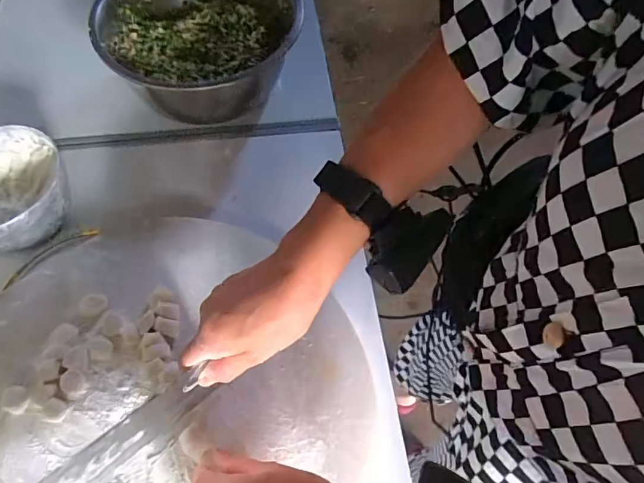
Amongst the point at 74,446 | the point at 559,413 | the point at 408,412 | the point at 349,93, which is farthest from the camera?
the point at 349,93

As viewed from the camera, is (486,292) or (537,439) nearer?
(537,439)

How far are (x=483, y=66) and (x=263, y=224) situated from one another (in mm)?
319

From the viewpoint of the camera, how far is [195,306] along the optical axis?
0.487 meters

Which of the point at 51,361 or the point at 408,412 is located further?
the point at 408,412

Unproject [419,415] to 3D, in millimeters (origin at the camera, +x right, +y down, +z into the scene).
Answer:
(256, 465, 1279)

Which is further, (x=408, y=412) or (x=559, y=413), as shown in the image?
(x=408, y=412)

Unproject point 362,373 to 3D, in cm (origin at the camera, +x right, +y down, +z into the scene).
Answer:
(3.9, 13.3, 47.6)

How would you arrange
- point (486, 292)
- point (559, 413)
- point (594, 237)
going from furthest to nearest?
1. point (486, 292)
2. point (559, 413)
3. point (594, 237)

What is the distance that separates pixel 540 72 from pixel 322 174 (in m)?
0.160

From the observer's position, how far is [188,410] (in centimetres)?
43.1

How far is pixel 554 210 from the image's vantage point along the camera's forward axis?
0.897 feet

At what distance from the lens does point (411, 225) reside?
1.157ft

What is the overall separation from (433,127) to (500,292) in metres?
0.129

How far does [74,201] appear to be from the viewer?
1.812ft

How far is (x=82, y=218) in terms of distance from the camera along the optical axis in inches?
21.36

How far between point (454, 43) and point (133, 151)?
1.461 ft

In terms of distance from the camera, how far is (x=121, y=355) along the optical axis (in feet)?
1.516

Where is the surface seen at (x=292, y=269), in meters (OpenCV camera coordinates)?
(-0.023, 0.021, 0.347)

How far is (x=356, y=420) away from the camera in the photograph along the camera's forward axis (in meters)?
0.452

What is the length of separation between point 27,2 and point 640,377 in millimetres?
929

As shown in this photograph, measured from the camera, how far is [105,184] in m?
0.567

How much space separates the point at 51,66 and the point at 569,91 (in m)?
0.724
